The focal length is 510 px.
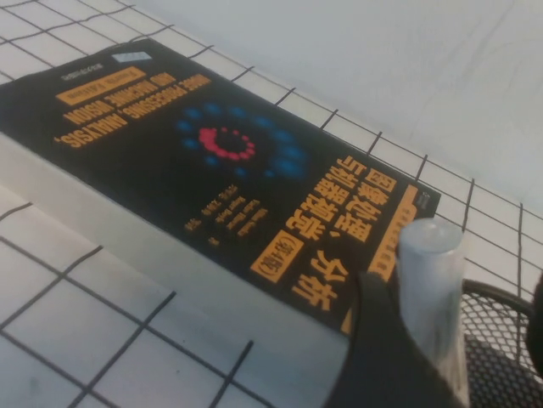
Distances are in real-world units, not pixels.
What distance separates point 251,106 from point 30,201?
0.17 meters

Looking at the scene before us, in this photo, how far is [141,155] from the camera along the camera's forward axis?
11.77 inches

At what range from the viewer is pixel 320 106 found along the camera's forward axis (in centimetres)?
50.5

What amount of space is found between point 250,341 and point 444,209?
0.779 ft

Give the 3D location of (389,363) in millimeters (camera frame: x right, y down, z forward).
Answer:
(18, 22, 74)

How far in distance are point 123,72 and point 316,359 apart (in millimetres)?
242

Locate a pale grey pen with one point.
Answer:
(428, 281)

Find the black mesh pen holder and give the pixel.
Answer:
(495, 339)

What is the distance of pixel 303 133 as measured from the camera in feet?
1.25

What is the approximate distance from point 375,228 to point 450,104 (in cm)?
21.4

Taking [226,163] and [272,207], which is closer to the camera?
[272,207]

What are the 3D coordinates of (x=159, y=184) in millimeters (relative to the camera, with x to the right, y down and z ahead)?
(-59, -14, 284)

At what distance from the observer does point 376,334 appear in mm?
84

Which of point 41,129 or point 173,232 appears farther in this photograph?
point 41,129

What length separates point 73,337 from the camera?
0.23 metres

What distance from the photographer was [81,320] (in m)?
0.24

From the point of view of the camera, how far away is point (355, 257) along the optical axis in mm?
287

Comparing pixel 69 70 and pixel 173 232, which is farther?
pixel 69 70

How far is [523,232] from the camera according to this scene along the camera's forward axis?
0.44 metres
